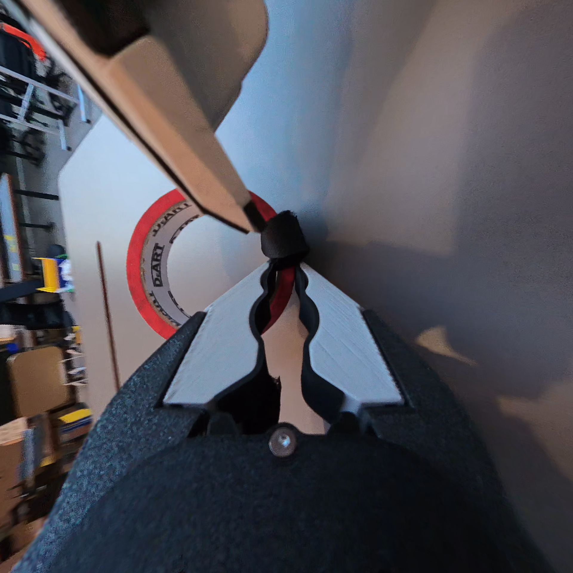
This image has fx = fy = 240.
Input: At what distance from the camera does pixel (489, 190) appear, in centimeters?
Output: Maybe 10.0 centimeters.
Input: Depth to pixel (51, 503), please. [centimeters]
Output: Roughly 133.4 centimeters.
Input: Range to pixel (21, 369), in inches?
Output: Approximately 50.3 inches.
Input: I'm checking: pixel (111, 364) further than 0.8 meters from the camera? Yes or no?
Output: No
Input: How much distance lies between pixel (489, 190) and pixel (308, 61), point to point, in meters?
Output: Somewhere around 0.125 meters.
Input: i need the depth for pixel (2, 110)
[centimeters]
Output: 331.6 centimeters from the camera.
